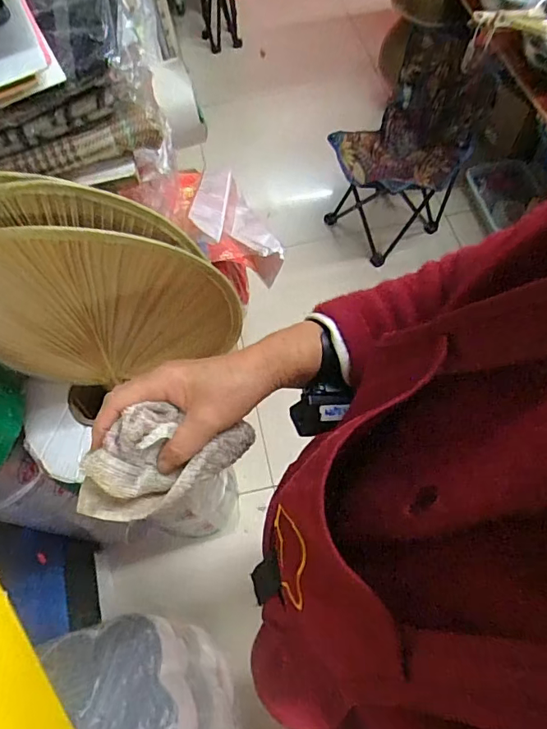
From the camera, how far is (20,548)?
1034 millimetres

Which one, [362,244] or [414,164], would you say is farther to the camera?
[362,244]

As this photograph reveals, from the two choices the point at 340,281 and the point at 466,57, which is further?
the point at 340,281

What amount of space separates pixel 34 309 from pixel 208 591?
99.4cm

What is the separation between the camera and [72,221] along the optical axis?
0.473m

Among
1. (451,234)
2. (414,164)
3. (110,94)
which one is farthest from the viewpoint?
(451,234)

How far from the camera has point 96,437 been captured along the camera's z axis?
36.1 centimetres

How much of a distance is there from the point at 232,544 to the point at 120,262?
40.72 inches

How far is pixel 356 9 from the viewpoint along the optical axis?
7.659 feet

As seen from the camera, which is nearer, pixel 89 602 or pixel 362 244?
pixel 89 602

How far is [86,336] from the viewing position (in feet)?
1.968

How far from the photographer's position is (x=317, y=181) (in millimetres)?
2726

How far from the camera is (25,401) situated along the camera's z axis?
69.3cm

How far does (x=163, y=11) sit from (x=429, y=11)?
1150mm

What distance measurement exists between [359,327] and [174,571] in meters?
1.097

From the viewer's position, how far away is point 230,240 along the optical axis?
0.734 metres

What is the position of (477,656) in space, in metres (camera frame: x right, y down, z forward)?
(0.097, 0.139, 0.232)

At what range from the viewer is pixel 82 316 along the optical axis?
0.559 m

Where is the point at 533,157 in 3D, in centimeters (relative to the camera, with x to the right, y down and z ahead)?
(94.6, -75.5, 178.3)

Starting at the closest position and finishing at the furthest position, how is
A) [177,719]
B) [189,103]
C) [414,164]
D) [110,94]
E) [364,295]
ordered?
[364,295] < [110,94] < [177,719] < [189,103] < [414,164]

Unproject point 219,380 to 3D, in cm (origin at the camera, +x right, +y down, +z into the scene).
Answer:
(-4.1, 1.2, 37.5)

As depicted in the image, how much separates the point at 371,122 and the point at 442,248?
2.520 ft

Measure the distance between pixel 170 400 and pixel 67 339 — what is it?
0.303 m
